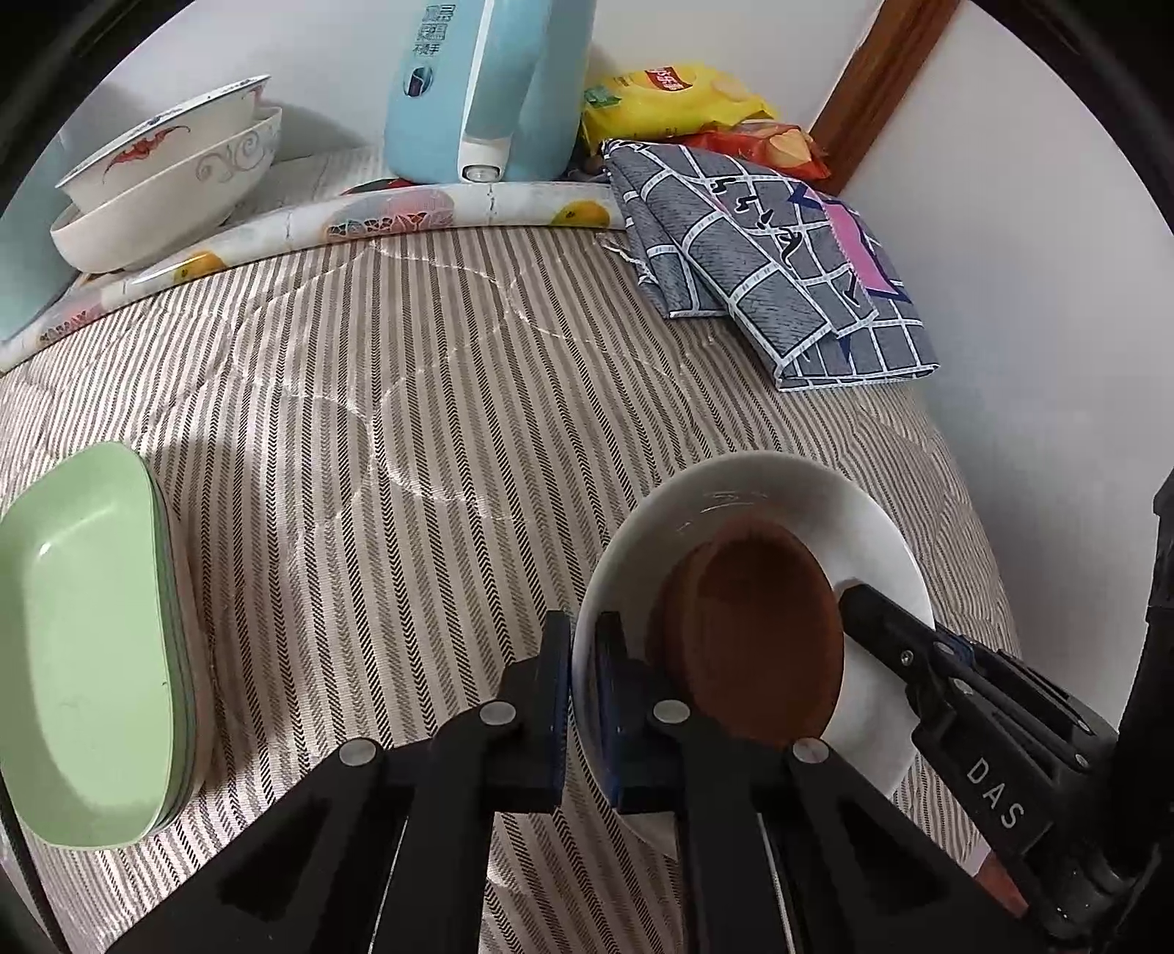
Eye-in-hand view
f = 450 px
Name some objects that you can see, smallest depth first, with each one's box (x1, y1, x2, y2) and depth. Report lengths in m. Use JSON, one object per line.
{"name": "brown bowl", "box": [649, 509, 844, 747], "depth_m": 0.123}
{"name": "gray checkered cloth", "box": [604, 140, 938, 390], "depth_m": 0.253}

